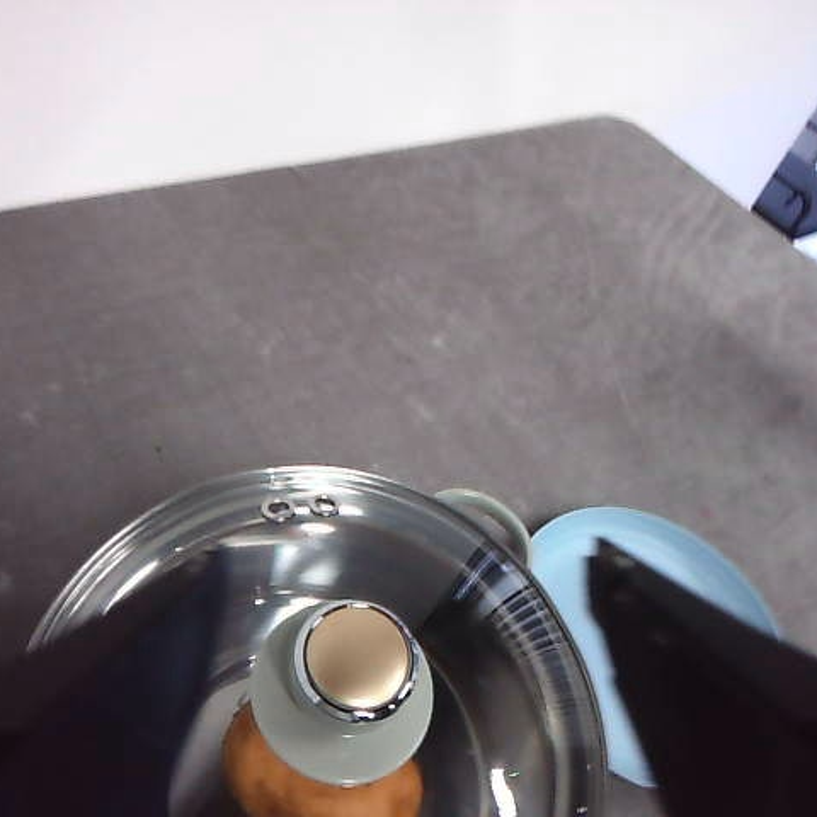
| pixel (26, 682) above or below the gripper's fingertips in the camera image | Below |
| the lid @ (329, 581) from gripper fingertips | 28 centimeters |
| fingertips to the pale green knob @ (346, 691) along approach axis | 10 centimeters |
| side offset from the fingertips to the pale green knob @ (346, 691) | Left by 2 centimeters |
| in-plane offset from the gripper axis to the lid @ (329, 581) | Left by 4 centimeters, then down by 15 centimeters |
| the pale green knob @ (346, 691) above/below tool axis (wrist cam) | Down by 11 centimeters |
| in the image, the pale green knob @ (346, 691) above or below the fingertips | Below |
